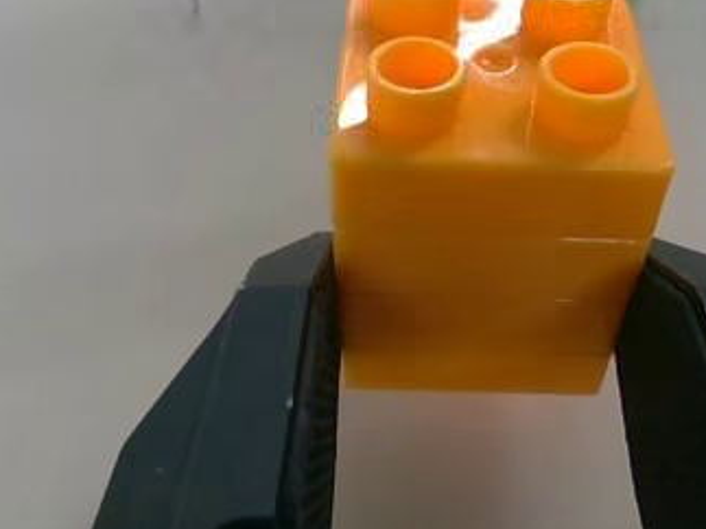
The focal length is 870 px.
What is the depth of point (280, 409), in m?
0.066
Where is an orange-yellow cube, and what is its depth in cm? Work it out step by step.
Pixel: (506, 156)
Endpoints: (332, 169), (668, 179)
Apparent size = √((668 − 332)² + (179 − 169)²) = 336 px
Actual size ≈ 3.2 cm
Distance = focal length × actual size ÷ apparent size = 870 × 3.2 ÷ 336 = 8.3 cm
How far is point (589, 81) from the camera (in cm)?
8.6
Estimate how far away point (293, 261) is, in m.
0.088
